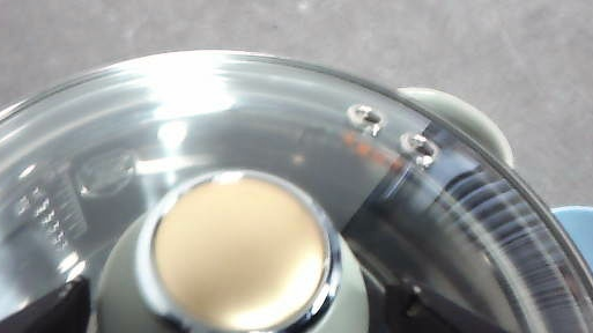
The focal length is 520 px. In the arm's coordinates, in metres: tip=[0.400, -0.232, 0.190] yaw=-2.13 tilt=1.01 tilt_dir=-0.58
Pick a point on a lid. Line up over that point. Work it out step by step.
Lid: pixel (209, 104)
Spot straight below the gripper: (239, 291)
Gap right in the picture ≈ -0.011 m
Gap up in the picture ≈ 0.105 m
Picture right, in the arm's axes = (cos(yaw), sin(yaw)) = (cos(-2.13), sin(-2.13)) = (-0.531, -0.848)
Picture up, in the arm's axes = (-sin(yaw), cos(yaw)) = (0.848, -0.531)
Move = gap right × picture right + gap up × picture up = -0.011 × (-0.531, -0.848) + 0.105 × (0.848, -0.531) = (0.095, -0.046) m
New position = tip + move = (0.400, -0.232) + (0.095, -0.046) = (0.495, -0.278) m
Length of the move = √(0.095² + (-0.046)²) = 0.106 m
Lined up already (within 0.02 m)? 0.106 ≥ 0.02, so no
